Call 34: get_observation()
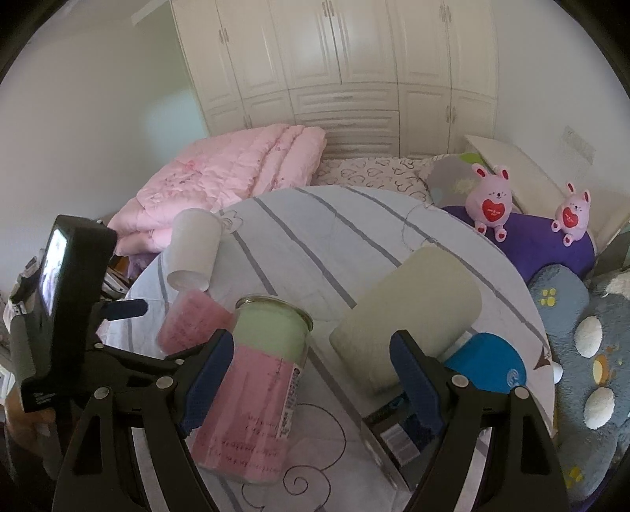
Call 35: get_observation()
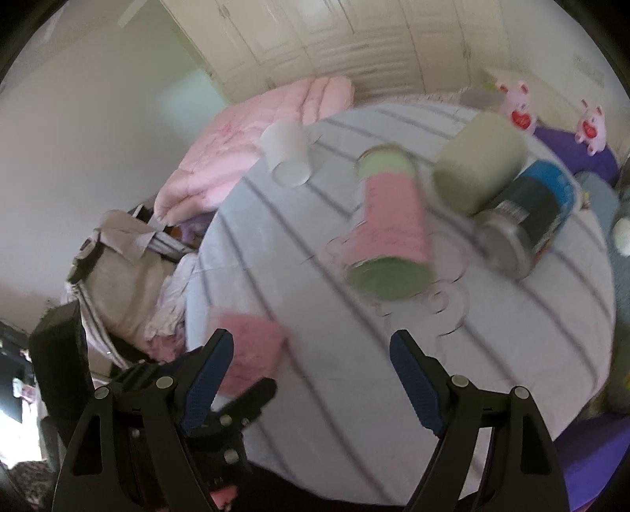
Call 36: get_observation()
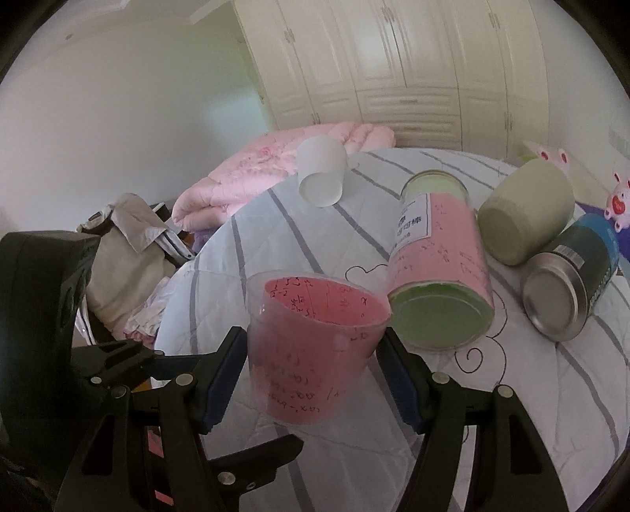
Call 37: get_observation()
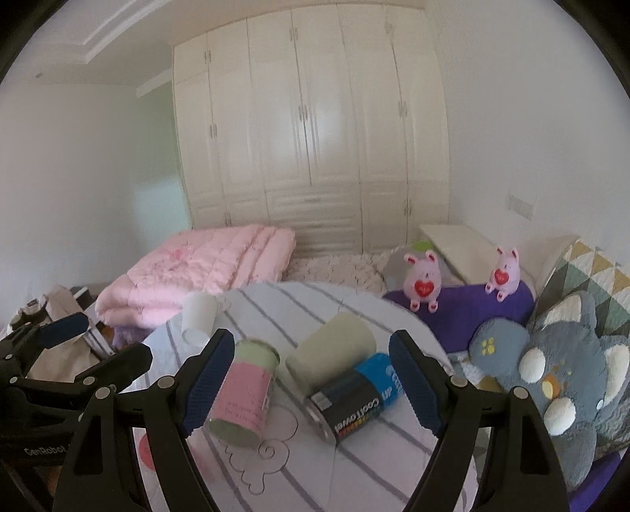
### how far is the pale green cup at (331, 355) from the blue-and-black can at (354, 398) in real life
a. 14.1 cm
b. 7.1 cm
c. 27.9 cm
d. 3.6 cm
b

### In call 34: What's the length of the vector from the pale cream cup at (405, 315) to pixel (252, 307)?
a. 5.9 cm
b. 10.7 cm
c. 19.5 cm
b

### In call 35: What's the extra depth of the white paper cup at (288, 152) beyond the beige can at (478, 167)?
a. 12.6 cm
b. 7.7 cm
a

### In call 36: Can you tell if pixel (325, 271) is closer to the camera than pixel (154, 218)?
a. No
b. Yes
b

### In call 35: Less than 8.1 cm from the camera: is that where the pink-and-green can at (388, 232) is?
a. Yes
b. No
b

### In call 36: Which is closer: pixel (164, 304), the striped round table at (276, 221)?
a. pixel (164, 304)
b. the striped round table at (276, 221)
b

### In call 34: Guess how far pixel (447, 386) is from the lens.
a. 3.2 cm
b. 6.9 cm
b

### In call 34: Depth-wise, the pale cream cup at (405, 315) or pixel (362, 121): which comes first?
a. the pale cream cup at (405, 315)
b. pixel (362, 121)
a

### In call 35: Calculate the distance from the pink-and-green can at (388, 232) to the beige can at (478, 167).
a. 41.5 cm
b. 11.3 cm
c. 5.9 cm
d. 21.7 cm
b

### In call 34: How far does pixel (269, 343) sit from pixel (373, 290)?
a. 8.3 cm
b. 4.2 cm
a

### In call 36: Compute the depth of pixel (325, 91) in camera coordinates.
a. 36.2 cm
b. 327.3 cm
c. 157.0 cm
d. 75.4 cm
c

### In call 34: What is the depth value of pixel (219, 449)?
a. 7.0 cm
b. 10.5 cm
b

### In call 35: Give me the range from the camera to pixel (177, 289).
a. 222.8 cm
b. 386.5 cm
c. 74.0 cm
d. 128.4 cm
c

